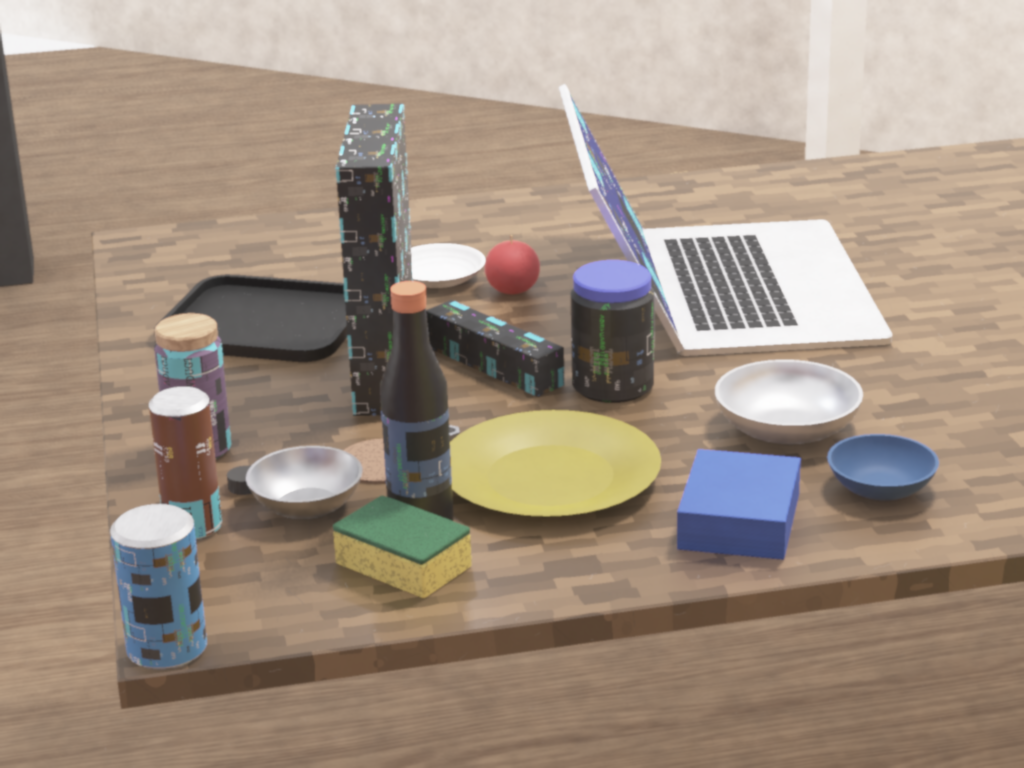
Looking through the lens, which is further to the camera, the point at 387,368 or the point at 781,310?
the point at 781,310

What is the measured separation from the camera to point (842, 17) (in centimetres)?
369.8

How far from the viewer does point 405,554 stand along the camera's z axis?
1.725 metres

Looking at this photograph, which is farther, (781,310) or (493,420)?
(781,310)

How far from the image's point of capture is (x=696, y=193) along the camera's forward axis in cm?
258.2

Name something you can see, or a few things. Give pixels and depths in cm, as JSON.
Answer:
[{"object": "bowl", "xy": [304, 480], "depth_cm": 191.1}]

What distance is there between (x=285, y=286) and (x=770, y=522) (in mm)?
787

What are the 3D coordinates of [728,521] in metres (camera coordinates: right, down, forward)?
(0.189, 0.120, 1.769)

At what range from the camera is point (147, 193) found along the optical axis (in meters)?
5.064

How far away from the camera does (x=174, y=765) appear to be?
2.940 meters

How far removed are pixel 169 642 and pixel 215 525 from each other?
0.715 ft

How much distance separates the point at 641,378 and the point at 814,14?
6.276 feet

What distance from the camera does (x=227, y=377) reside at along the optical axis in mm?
2136

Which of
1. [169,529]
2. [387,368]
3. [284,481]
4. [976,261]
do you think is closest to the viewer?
[169,529]

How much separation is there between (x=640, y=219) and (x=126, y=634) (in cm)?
106.3

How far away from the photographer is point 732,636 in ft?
10.500

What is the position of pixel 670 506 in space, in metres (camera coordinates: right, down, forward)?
(0.146, 0.113, 1.864)

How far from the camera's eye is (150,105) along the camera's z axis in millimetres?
5695
